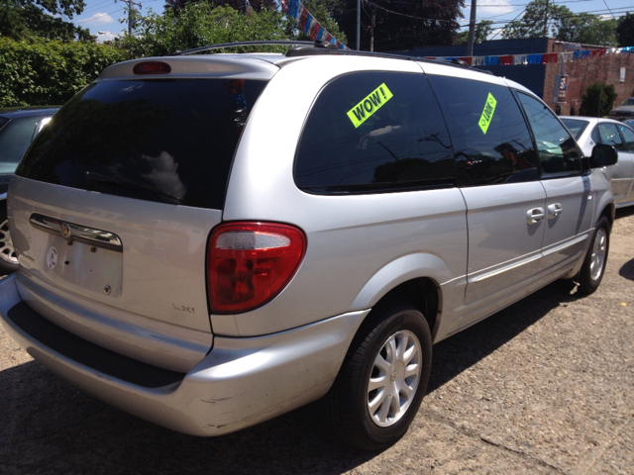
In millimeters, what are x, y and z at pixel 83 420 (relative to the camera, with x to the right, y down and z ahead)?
(-1248, 978, 2977)

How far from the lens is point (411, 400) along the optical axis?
111 inches

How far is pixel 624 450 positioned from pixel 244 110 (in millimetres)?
2492

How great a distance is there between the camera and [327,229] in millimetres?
2186

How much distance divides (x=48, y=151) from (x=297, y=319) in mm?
1533

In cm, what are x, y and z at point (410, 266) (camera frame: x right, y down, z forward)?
(43, 14, 258)

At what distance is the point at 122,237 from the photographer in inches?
86.5

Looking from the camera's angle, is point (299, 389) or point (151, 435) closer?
point (299, 389)

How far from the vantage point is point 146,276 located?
84.8 inches

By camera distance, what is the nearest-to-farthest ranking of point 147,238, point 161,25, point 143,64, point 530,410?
point 147,238
point 143,64
point 530,410
point 161,25

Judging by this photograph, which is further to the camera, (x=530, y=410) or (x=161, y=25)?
(x=161, y=25)

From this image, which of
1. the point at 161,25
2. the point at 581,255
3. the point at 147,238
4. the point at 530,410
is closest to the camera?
the point at 147,238

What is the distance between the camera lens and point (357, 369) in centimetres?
241

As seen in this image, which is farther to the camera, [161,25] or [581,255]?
[161,25]

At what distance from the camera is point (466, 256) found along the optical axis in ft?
9.77

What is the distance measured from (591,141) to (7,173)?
23.2 ft

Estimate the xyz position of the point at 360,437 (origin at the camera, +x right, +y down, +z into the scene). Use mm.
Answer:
(197, 916, 2539)

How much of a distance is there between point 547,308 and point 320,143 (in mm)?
3415

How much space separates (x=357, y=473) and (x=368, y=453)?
0.51 feet

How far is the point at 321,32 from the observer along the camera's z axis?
17781 millimetres

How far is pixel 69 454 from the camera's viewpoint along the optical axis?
2676 millimetres

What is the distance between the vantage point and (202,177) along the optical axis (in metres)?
2.08

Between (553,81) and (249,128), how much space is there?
123 feet
